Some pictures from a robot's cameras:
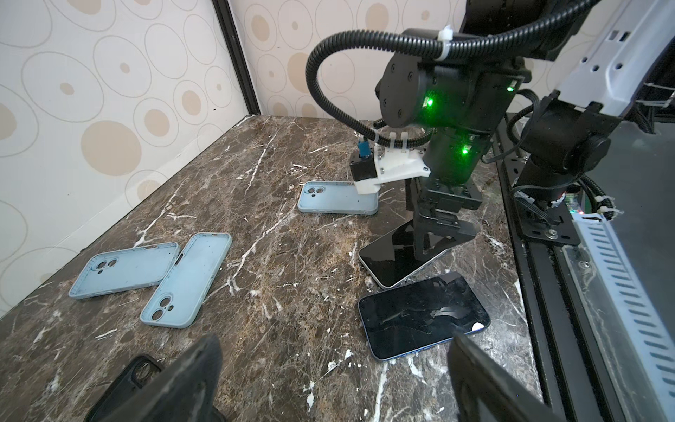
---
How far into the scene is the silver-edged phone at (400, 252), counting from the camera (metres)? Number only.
0.352

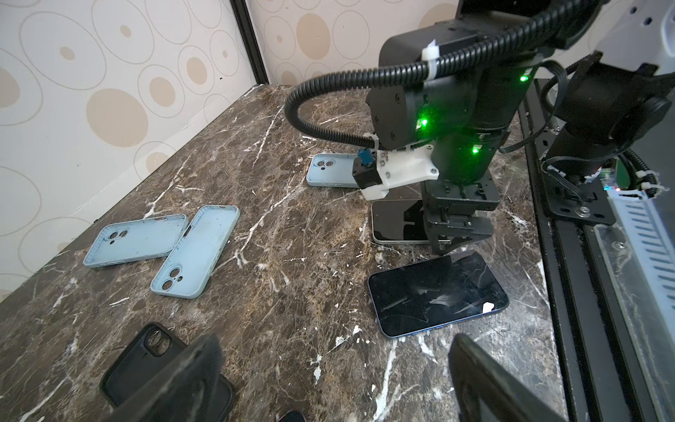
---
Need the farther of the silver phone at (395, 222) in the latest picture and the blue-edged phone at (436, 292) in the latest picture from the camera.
silver phone

